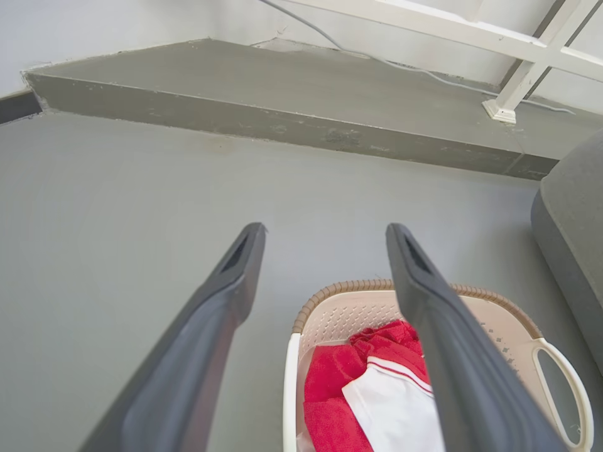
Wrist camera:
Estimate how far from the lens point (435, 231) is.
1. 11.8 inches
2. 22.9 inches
2. 22.9 inches
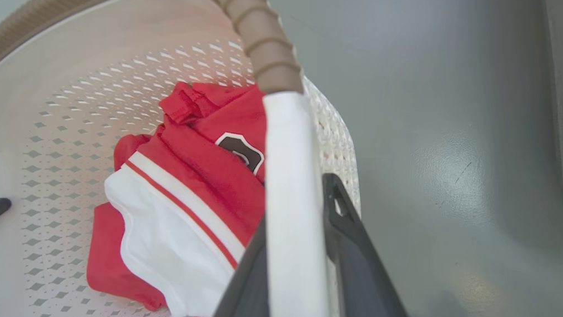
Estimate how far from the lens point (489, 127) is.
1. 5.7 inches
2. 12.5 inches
2. 12.5 inches
